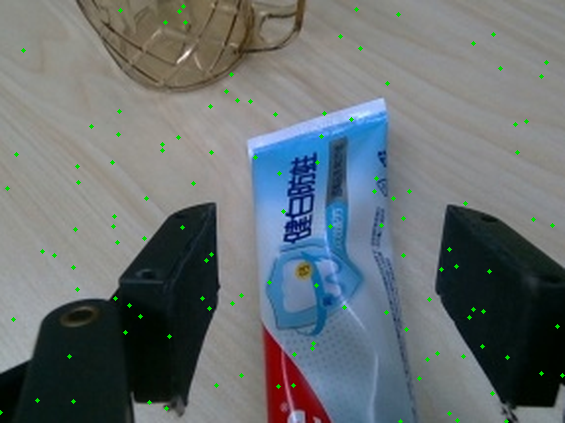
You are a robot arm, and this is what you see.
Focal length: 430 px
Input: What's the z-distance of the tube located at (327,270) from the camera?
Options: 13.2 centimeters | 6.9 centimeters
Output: 13.2 centimeters
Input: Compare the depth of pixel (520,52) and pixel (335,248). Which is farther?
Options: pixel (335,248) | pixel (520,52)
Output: pixel (520,52)
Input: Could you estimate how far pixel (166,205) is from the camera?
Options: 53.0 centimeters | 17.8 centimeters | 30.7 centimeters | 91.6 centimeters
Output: 17.8 centimeters
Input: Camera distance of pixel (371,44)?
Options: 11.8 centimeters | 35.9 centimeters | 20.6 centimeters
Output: 20.6 centimeters
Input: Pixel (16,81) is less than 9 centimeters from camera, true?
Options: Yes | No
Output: No
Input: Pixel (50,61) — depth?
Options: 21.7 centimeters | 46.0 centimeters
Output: 21.7 centimeters
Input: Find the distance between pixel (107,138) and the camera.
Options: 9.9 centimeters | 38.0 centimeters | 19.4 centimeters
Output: 19.4 centimeters
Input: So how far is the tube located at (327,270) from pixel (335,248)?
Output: 0.8 centimeters.
